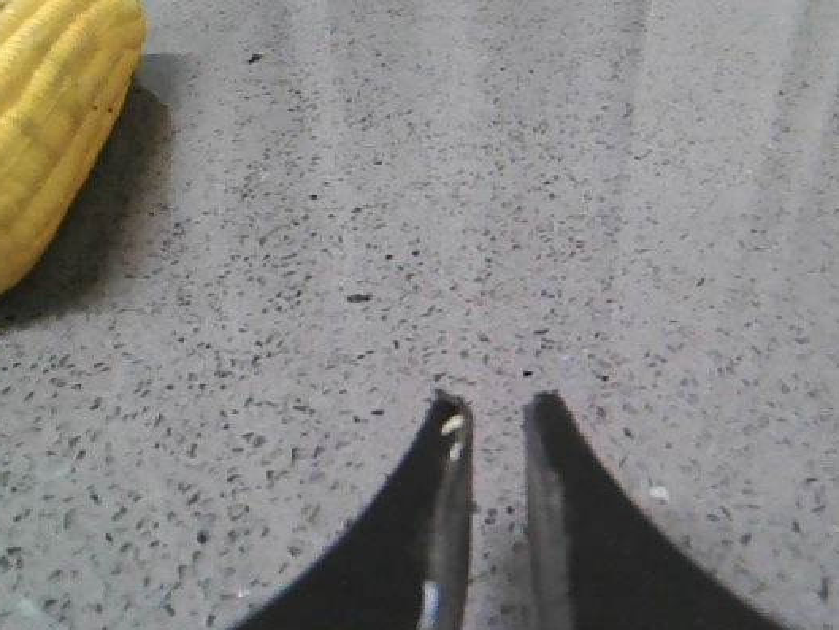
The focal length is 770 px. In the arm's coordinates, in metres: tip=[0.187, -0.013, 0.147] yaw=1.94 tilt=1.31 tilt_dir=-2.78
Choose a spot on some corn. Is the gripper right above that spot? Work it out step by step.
Corn: pixel (45, 111)
Where the gripper would land: (497, 586)
Error right in the picture ~ -0.112 m
Error up in the picture ~ 0.106 m
Picture right, in the arm's axes = (cos(yaw), sin(yaw)) = (cos(1.94), sin(1.94)) = (-0.361, 0.933)
Picture up, in the arm's axes = (-sin(yaw), cos(yaw)) = (-0.933, -0.361)
Move = error right * picture right + error up * picture up = -0.112 * (-0.361, 0.933) + 0.106 * (-0.933, -0.361) = (-0.058, -0.143) m
Target = tip + move = (0.187, -0.013) + (-0.058, -0.143) = (0.129, -0.156) m
Distance to move = sqrt((-0.058)**2 + (-0.143)**2) = 0.154 m
Lined up (within 0.02 m)? 0.154 >= 0.02, so no
